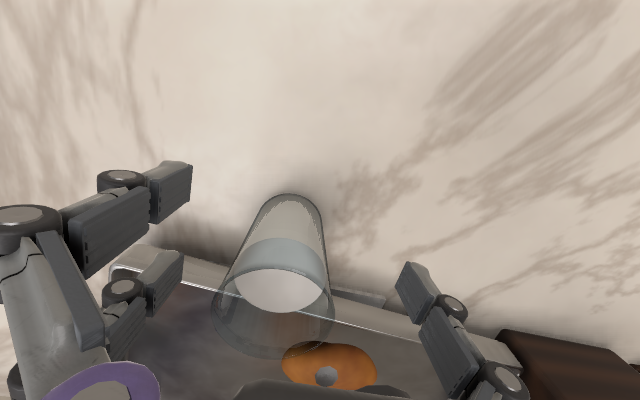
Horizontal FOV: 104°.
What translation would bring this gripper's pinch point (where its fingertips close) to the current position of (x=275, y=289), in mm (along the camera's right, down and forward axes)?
(-20, 35, 35)

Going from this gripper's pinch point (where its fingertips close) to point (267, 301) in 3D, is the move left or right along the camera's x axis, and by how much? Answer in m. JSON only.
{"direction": "left", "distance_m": 0.027}

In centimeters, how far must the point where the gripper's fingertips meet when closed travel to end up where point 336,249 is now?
14.0

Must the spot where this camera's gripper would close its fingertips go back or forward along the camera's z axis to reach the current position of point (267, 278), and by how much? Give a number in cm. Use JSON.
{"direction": "forward", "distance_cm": 3.1}

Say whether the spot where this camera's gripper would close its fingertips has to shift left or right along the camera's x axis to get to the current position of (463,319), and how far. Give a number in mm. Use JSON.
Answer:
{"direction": "right", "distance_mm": 80}

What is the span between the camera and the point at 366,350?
1.043 ft

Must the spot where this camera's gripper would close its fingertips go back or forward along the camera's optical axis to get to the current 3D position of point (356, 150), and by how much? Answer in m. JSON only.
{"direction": "forward", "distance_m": 0.093}

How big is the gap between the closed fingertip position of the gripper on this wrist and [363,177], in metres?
0.129

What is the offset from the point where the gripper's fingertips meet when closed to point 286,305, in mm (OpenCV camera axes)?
(-13, 49, 41)

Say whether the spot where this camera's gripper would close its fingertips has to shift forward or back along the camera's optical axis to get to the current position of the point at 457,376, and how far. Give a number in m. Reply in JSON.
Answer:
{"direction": "back", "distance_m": 0.052}

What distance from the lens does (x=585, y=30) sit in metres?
0.212

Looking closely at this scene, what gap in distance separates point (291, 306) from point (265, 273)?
3.5cm

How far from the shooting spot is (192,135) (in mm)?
234

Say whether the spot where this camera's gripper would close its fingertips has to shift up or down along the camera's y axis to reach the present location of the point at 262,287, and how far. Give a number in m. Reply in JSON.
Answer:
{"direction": "down", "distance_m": 0.033}

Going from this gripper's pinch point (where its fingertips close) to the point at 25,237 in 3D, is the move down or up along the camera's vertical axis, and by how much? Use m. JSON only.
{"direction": "up", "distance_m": 0.022}

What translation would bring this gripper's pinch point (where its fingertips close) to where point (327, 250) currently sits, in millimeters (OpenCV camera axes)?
(21, 26, 134)

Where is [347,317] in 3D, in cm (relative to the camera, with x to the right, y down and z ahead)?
(2.8, 12.0, 26.0)

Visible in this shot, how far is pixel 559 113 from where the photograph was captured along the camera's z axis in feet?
0.778

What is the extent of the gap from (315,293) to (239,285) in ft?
0.182

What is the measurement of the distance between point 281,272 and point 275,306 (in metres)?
0.032
